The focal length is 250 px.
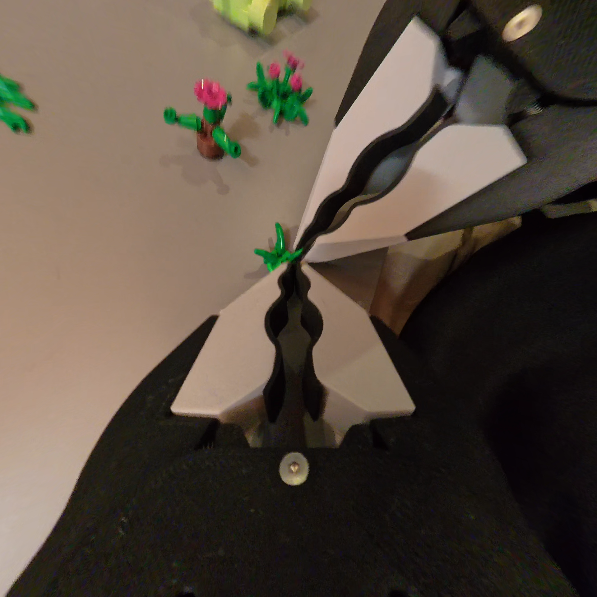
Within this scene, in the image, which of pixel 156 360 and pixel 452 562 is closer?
pixel 452 562

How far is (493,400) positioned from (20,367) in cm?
22.8

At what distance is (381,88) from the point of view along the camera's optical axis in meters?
0.096

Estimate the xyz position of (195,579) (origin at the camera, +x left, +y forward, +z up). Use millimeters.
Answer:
(16, 38, -42)

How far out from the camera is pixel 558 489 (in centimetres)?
11.2

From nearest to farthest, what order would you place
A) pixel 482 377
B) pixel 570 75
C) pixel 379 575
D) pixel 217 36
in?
pixel 379 575, pixel 570 75, pixel 482 377, pixel 217 36

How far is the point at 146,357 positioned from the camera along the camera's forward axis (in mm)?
121

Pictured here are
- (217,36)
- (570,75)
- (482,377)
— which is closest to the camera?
(570,75)

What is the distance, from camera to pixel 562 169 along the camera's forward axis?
0.072 metres

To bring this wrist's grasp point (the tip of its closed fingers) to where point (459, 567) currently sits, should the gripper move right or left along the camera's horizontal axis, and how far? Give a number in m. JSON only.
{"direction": "right", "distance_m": 0.025}

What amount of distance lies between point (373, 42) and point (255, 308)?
11.0cm

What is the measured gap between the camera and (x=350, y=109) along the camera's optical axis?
10.5cm

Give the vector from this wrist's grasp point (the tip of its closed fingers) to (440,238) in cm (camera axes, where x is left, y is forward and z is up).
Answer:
(-11.5, 5.1, 3.4)

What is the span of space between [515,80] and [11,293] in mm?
209

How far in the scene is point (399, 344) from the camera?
86 mm

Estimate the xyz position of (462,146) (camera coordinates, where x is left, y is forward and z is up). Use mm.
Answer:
(-55, 85, 51)

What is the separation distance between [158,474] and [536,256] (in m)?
0.223

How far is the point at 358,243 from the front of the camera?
4.61 inches

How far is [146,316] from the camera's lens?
0.125 m

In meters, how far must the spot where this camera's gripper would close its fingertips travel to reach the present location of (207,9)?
0.200

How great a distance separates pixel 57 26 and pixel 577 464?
0.344 m

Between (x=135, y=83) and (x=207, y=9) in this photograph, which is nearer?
(x=135, y=83)

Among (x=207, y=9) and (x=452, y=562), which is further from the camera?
(x=207, y=9)

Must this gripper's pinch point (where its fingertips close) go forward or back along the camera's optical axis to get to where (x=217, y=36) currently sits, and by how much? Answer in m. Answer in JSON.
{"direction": "forward", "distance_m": 0.021}

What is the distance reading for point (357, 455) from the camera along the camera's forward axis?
2.07 inches

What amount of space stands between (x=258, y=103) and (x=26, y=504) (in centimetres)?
24.1

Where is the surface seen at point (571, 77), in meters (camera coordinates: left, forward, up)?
(-0.071, 0.065, 0.057)
